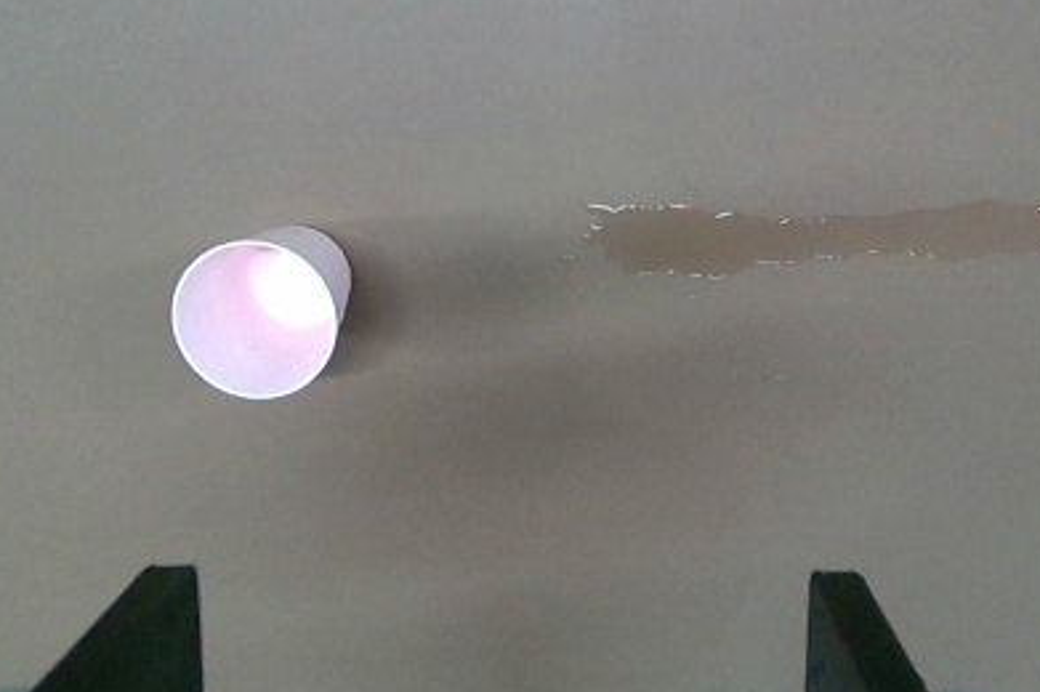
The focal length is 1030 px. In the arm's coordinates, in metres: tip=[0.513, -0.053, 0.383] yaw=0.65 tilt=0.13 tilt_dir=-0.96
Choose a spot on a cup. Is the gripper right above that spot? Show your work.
Cup: pixel (259, 318)
Where the gripper would land: (557, 162)
Error right in the image ≈ -0.159 m
Error up in the image ≈ -0.075 m
Image right, in the arm's axes = (cos(yaw), sin(yaw)) = (cos(0.65), sin(0.65)) = (0.796, 0.605)
Image up, in the arm's axes = (-sin(yaw), cos(yaw)) = (-0.605, 0.796)
Move = error right * image right + error up * image up = -0.159 * (0.796, 0.605) + (-0.075) * (-0.605, 0.796) = (-0.081, -0.156) m
Goal = tip + move = (0.513, -0.053) + (-0.081, -0.156) = (0.432, -0.209) m
Distance to move = sqrt((-0.081)^2 + (-0.156)^2) = 0.176 m
Lined up (within 0.02 m)? 0.176 >= 0.02, so no
